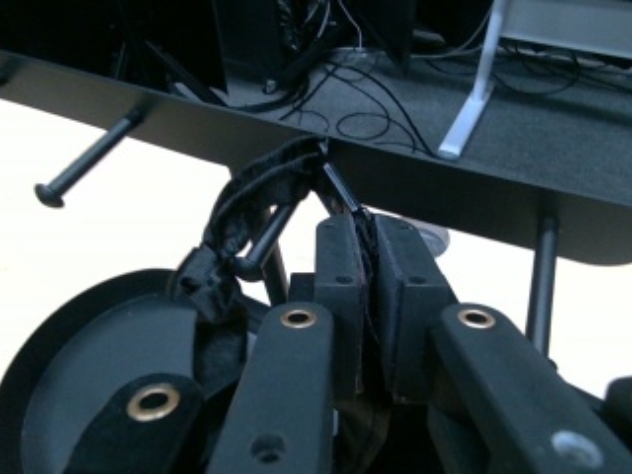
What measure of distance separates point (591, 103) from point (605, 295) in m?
1.532

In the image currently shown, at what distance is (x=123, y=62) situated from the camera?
1.391 meters

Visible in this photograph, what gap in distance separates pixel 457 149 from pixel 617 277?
3.615 ft

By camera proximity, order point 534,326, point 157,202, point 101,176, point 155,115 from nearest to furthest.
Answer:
1. point 534,326
2. point 155,115
3. point 157,202
4. point 101,176

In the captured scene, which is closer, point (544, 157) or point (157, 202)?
point (157, 202)

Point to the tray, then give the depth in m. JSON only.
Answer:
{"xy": [58, 395], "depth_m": 0.279}

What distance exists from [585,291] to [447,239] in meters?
0.102

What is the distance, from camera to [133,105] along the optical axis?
5.64 inches

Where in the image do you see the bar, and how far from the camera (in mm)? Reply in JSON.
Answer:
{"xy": [382, 184], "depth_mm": 108}

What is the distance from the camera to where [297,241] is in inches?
13.75

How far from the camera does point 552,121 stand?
1.451m

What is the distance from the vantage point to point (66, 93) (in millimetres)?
155

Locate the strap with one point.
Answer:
(245, 222)

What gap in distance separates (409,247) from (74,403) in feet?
0.891

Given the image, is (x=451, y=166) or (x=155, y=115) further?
(x=155, y=115)

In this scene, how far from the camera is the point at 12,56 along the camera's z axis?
152mm

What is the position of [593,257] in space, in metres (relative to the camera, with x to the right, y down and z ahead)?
(0.074, 0.006, 0.111)

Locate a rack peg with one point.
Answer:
[271,237]

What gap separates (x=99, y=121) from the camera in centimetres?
16.0

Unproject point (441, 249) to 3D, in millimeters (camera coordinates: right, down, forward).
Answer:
(98, 10, 332)

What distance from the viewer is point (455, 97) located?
1557 millimetres
